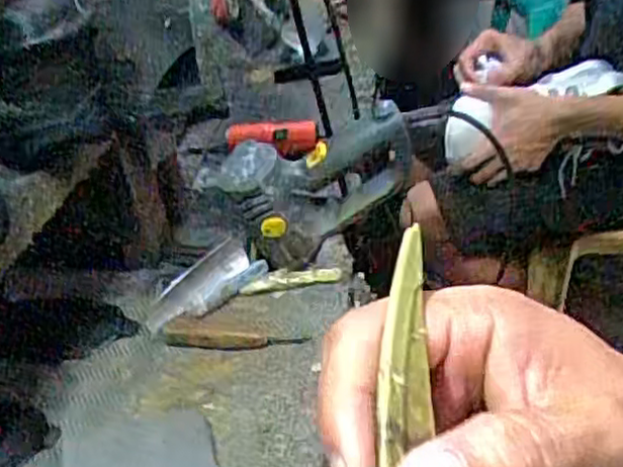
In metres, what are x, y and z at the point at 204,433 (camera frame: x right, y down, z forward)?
(-0.090, 0.169, 0.571)

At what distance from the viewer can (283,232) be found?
78.4 centimetres

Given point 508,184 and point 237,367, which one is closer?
point 237,367

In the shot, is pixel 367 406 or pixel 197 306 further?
pixel 197 306

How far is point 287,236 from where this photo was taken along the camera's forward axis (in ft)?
2.587

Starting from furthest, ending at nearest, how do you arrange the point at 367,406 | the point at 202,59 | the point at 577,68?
the point at 577,68 → the point at 202,59 → the point at 367,406

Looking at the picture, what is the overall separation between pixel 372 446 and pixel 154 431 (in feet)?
1.477

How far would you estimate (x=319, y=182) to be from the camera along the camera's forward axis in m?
0.780

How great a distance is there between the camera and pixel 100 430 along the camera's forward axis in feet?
1.882

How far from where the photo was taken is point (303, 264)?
2.619ft

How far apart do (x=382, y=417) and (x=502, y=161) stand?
0.855 m

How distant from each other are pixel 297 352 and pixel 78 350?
0.694ft

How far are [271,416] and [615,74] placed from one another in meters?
0.699

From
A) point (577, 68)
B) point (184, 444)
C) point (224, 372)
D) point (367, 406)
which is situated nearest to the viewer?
point (367, 406)

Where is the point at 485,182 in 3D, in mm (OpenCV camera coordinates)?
(243, -66, 1008)

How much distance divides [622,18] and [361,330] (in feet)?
2.985

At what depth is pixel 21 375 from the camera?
61.3 cm

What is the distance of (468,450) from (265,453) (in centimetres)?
41.6

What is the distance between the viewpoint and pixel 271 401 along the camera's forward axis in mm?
599

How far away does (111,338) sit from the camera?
68.1 centimetres

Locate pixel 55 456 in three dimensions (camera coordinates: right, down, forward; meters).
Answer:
(-0.215, 0.187, 0.562)

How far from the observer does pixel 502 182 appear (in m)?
1.011

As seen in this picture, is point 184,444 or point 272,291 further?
point 272,291
